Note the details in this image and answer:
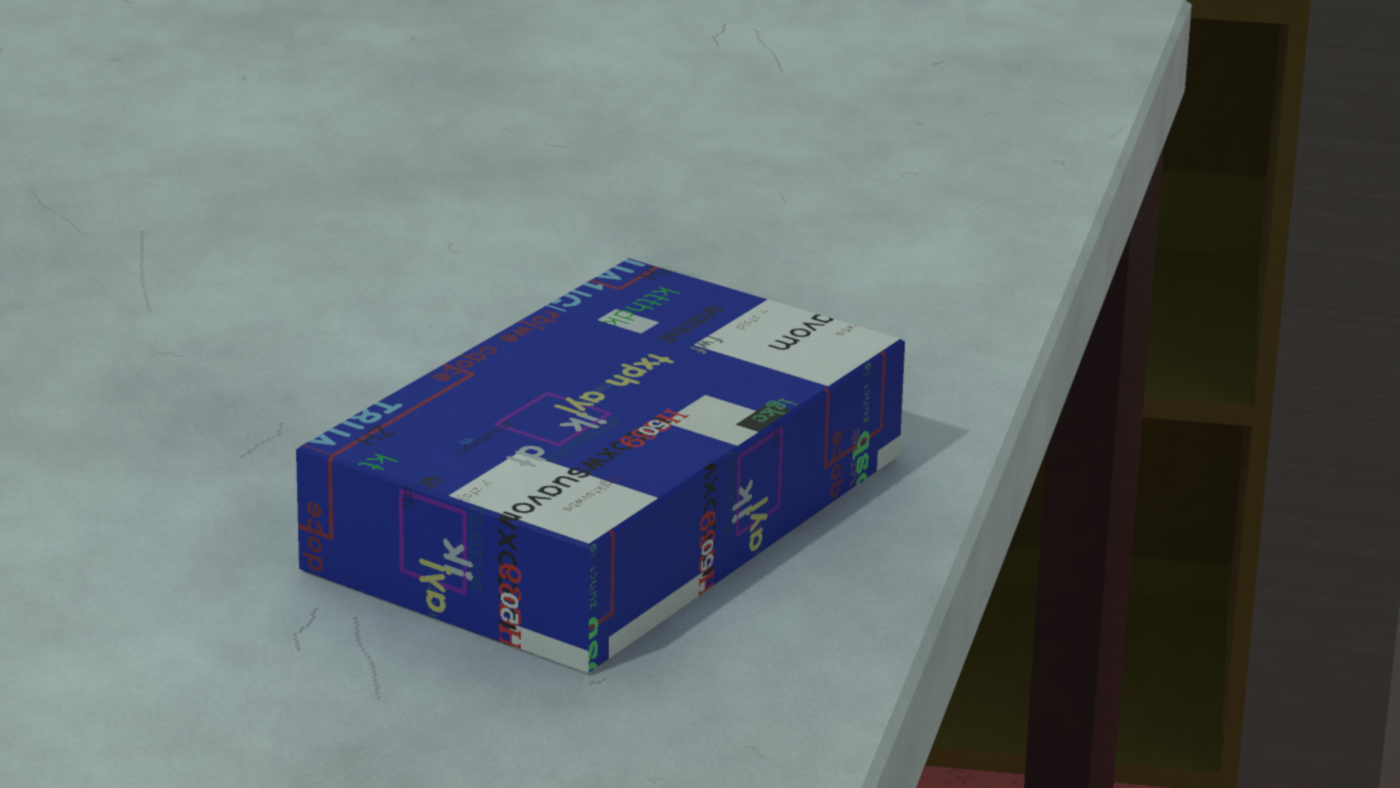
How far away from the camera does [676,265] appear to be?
0.94 metres

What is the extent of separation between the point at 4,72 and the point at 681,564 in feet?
1.10

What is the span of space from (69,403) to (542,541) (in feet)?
0.51

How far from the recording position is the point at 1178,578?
2611 mm

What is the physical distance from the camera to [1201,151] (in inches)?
97.65

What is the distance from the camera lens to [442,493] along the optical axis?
2.540 ft

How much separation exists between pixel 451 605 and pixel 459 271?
0.17 metres

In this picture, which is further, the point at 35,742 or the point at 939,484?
the point at 939,484

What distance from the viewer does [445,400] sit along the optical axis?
0.81 m

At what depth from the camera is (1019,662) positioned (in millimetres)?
2538

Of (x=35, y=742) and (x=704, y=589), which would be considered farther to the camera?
(x=704, y=589)

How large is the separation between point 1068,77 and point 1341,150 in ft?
2.09

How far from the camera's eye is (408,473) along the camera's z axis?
78.1cm

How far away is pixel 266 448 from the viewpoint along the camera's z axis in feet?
2.80

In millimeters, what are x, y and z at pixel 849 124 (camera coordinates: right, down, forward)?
(38, -69, 1025)

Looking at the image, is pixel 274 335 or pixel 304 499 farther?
pixel 274 335

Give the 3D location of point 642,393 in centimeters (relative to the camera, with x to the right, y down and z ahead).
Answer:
(-1.2, 0.0, 81.6)
